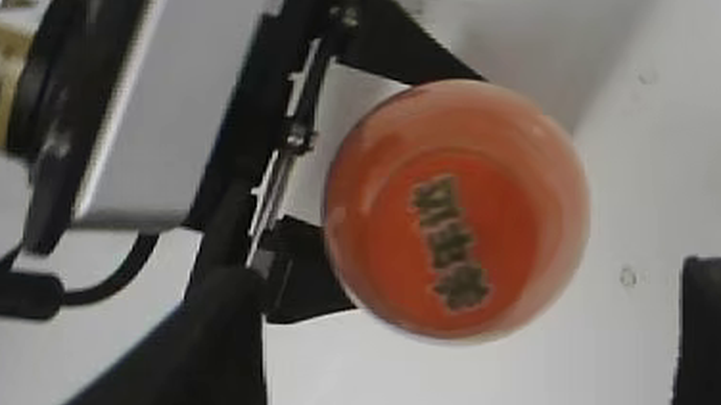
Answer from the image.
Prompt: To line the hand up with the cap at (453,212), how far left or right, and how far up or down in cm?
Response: 0.3 left and 0.4 up

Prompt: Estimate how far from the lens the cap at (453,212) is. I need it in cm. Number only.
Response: 14.4

